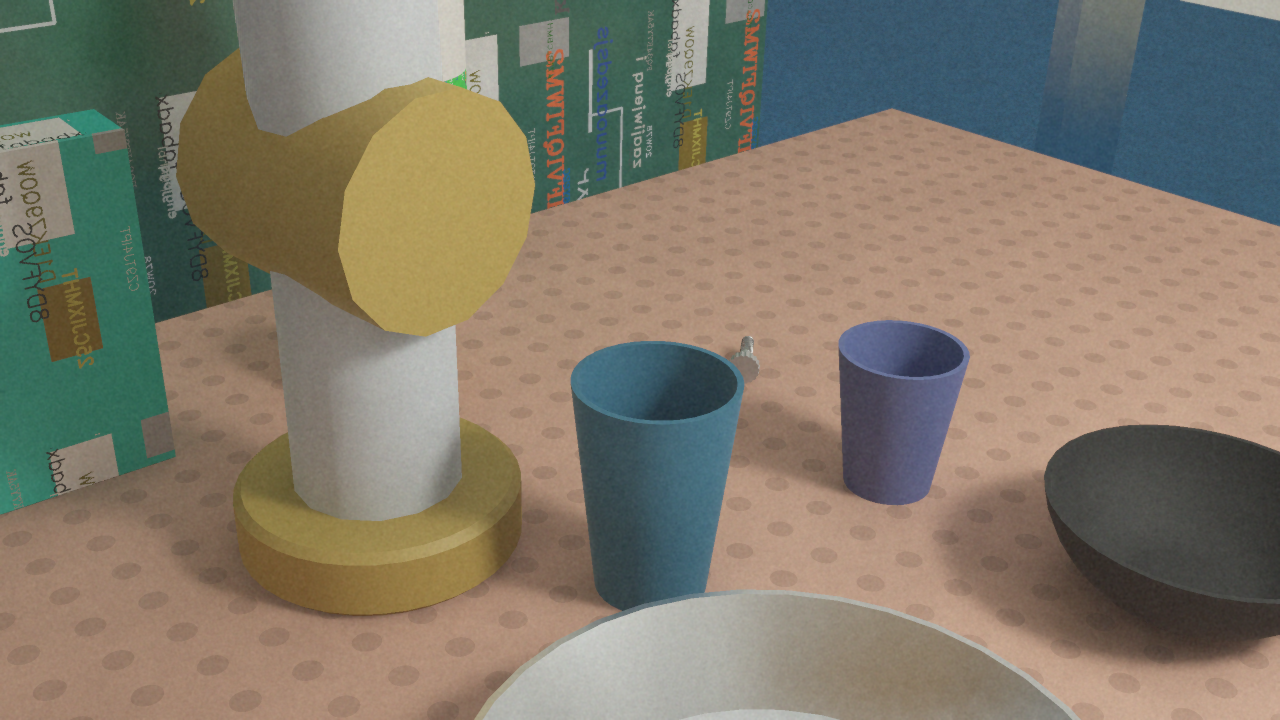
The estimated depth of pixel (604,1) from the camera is 126.7 centimetres.
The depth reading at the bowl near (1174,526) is 68.1 centimetres.
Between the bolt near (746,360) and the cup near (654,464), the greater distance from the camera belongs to the bolt.
